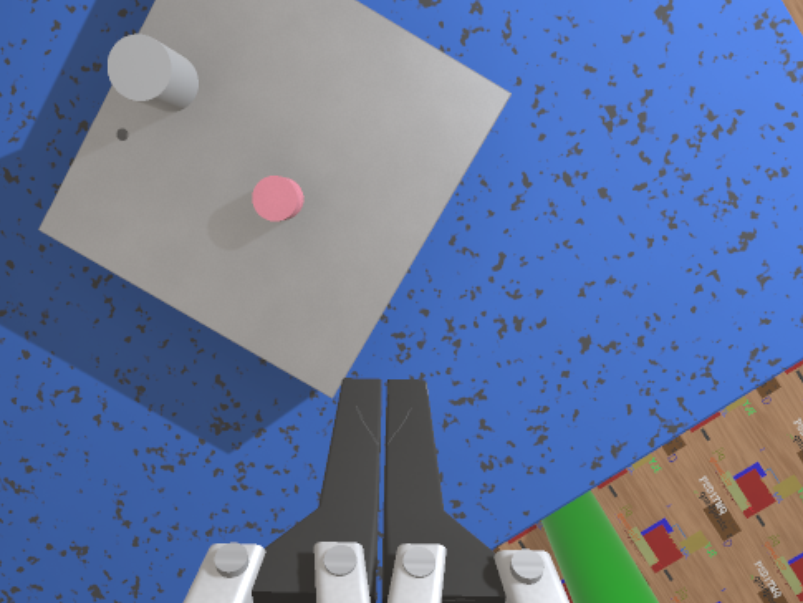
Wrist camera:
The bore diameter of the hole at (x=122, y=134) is 0.5 centimetres.
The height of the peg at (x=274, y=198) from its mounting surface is 1.5 centimetres.
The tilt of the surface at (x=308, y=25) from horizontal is 0°.
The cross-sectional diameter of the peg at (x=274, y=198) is 1.6 centimetres.
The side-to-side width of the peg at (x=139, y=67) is 2.2 centimetres.
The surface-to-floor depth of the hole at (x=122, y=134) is 0.9 centimetres.
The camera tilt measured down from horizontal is 82°.
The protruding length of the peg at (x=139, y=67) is 3.1 centimetres.
